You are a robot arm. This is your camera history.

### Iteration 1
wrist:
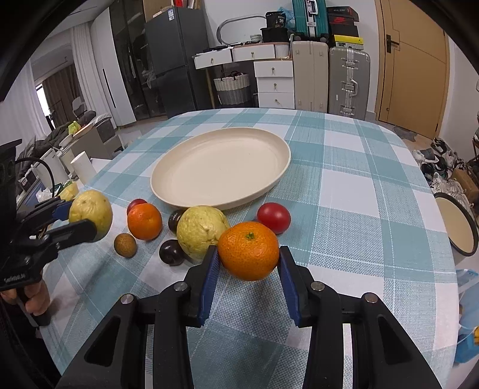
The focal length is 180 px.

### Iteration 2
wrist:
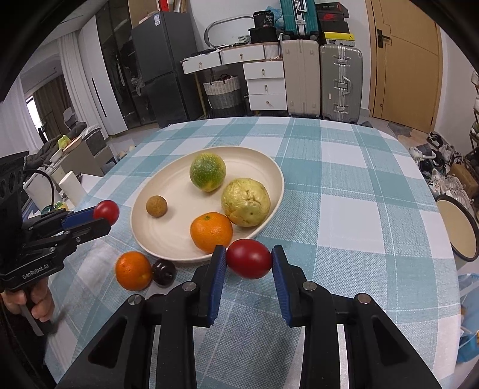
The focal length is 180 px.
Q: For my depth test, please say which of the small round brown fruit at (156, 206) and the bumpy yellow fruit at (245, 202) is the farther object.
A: The small round brown fruit.
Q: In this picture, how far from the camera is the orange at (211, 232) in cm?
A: About 15.6 cm.
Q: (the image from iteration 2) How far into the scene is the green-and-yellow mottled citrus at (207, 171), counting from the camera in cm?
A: About 21.0 cm.
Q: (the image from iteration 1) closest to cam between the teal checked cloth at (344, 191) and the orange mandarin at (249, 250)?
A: The orange mandarin.
